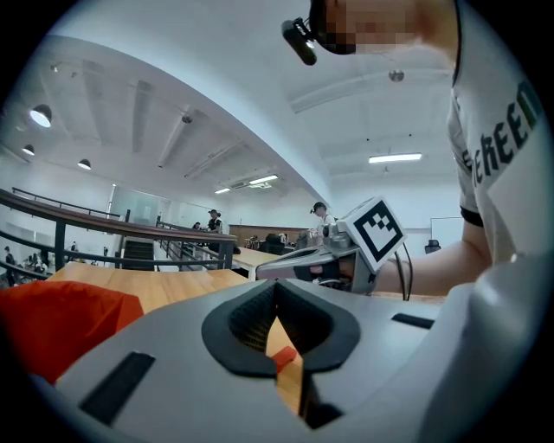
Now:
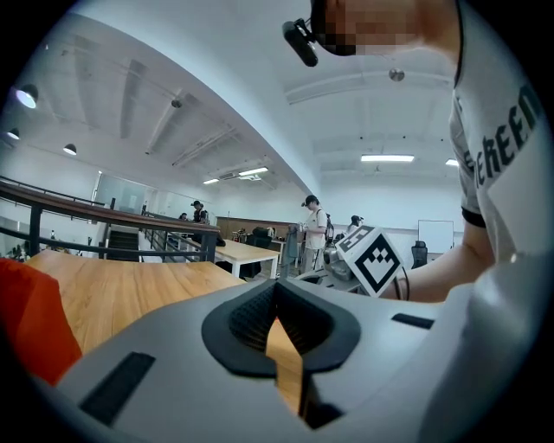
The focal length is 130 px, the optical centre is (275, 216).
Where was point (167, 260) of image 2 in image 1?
[184, 269]
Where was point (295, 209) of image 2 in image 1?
[306, 215]
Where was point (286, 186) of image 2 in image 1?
[296, 192]
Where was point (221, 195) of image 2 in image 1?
[233, 204]
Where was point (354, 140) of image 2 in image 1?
[361, 143]
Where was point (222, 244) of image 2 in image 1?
[238, 252]
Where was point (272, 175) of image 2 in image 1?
[281, 182]
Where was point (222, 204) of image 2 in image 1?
[234, 213]
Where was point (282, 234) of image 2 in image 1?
[294, 239]
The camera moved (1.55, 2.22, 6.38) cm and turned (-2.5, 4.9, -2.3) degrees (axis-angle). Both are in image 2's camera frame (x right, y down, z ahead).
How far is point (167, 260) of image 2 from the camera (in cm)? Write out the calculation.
Same point in image 1: (184, 269)
Lens distortion: too large to triangulate
Depth by eye ≈ 170.2 cm
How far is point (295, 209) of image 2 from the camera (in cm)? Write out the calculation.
Same point in image 1: (306, 215)
Lens distortion: small
With the camera's turn undone = (306, 215) rotated by (2.5, -4.9, 2.3) degrees = (295, 210)
Parallax in y = 210 - 209 = 1 px, too small to triangulate
Depth by eye ≈ 435.9 cm
